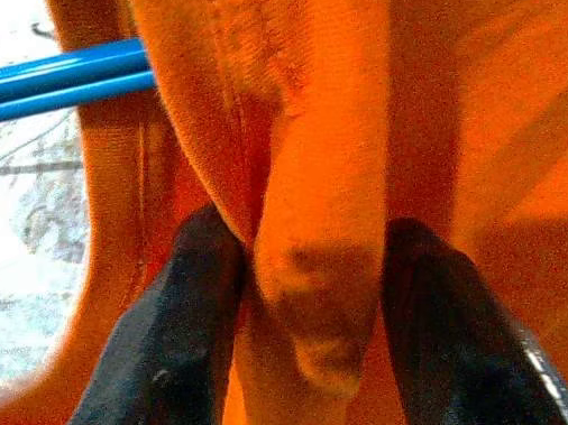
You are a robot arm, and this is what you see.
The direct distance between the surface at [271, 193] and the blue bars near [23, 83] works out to 5 centimetres.
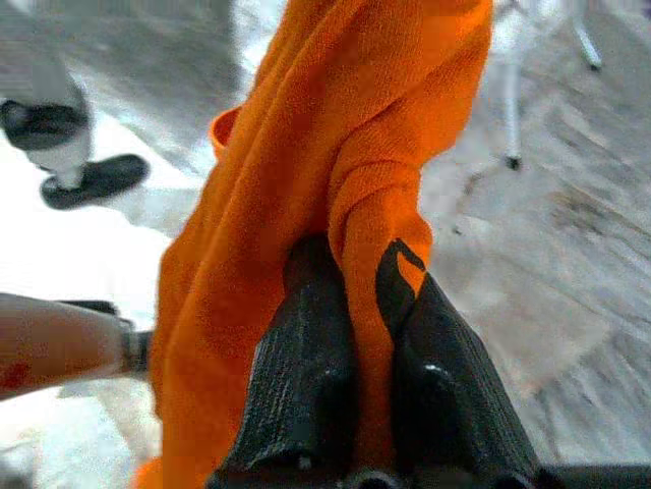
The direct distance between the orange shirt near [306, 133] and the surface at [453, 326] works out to 4 centimetres.
